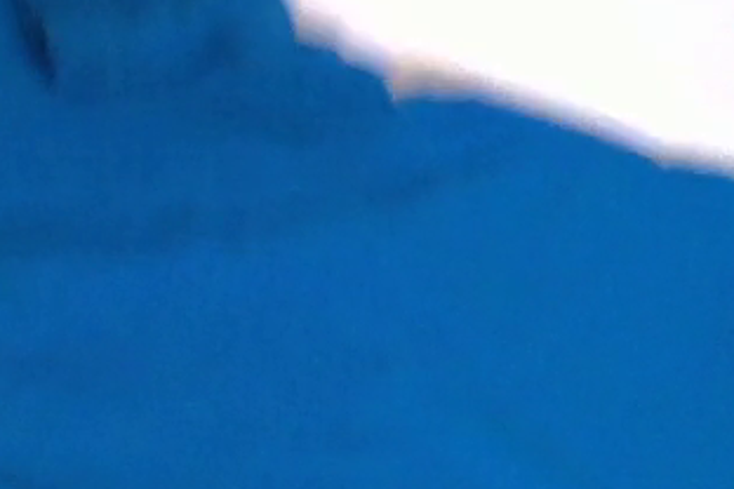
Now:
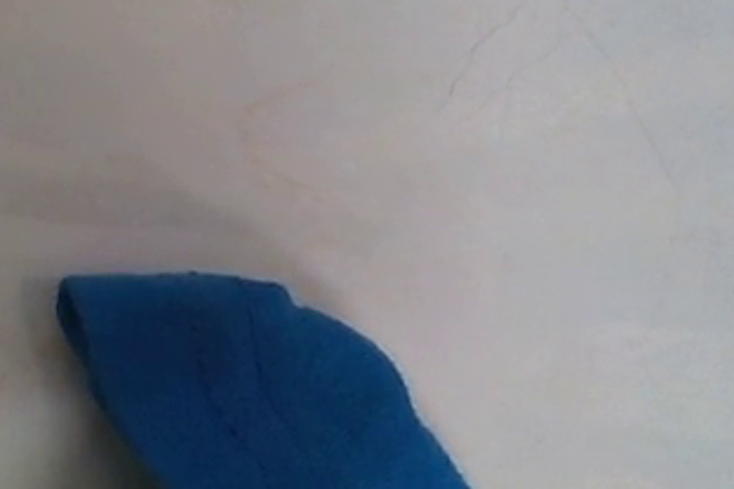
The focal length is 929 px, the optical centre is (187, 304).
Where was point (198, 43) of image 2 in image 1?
out of view
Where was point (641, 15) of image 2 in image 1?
out of view
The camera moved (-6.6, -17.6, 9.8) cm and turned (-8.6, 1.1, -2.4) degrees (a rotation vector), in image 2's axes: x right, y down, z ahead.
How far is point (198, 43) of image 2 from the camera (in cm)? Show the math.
Match in image 1: out of view, so can't triangulate
Estimated depth ≈ 11.6 cm
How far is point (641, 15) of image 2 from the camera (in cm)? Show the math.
Match in image 1: out of view, so can't triangulate
Estimated depth ≈ 15.3 cm
